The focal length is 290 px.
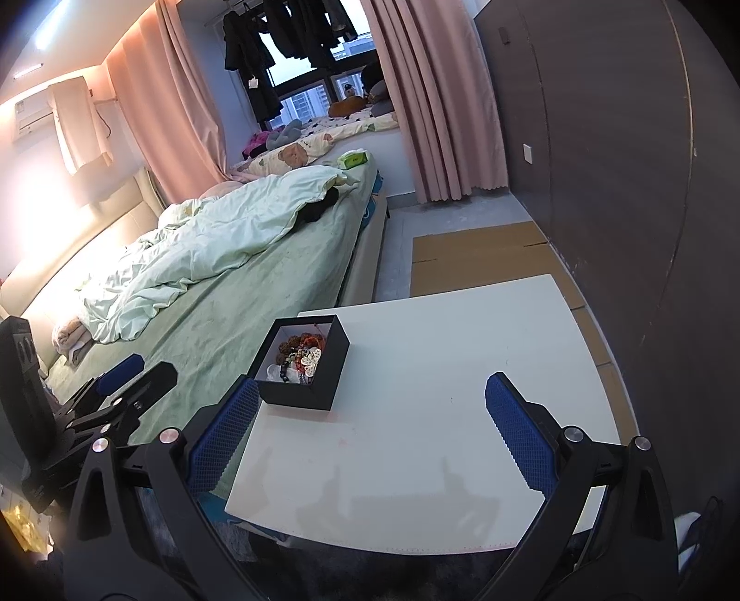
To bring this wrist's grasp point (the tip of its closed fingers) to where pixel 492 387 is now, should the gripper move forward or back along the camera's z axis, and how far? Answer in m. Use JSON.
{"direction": "back", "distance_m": 0.027}

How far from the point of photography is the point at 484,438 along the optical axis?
0.822 feet

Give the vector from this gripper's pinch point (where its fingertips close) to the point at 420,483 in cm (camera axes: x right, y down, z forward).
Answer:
(4.8, 14.8, 10.6)

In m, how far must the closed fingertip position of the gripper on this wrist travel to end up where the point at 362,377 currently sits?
0.248

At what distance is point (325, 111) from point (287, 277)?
2404 mm

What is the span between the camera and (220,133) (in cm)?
158.5

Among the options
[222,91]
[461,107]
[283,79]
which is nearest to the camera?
[461,107]

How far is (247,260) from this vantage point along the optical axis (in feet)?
2.649

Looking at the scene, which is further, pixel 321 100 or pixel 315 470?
pixel 321 100

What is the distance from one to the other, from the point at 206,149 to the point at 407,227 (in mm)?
1502

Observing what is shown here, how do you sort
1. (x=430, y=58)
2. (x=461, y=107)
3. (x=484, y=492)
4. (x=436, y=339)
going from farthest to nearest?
1. (x=461, y=107)
2. (x=430, y=58)
3. (x=436, y=339)
4. (x=484, y=492)

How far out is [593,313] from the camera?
0.778 meters

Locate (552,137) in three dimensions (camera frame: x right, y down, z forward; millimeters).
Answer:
(700, -612, 800)

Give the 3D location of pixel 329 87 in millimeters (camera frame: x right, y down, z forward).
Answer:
(-388, -1976, 2133)

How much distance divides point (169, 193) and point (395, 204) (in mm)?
1938

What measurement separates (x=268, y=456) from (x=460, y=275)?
1.043m

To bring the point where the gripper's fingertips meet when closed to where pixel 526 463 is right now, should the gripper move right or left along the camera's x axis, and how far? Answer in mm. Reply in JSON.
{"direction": "right", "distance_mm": 48}

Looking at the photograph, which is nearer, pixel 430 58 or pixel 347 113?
pixel 430 58

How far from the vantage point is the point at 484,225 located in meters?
1.414

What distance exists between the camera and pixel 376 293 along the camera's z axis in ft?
4.098

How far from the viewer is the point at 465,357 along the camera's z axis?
1.114 ft

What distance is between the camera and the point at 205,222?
1.158m

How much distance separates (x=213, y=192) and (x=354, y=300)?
1435mm

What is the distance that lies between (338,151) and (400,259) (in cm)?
88.5

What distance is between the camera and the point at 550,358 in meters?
0.289

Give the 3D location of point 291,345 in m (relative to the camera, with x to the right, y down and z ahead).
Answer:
(-0.117, 0.072, 0.408)

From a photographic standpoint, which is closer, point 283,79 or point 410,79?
point 410,79
